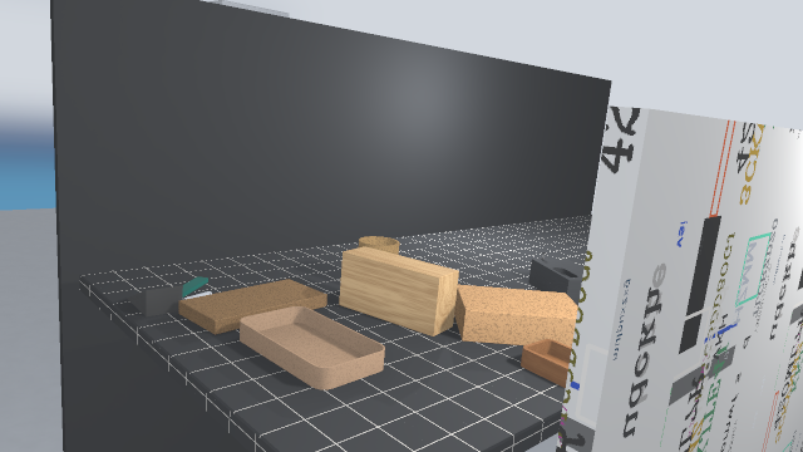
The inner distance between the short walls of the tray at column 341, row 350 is 7.5 inches.
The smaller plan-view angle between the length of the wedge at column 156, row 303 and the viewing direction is 42 deg.
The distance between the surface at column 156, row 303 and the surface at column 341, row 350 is 11.6 inches.
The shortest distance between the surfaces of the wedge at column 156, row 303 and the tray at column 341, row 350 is 5.3 inches.
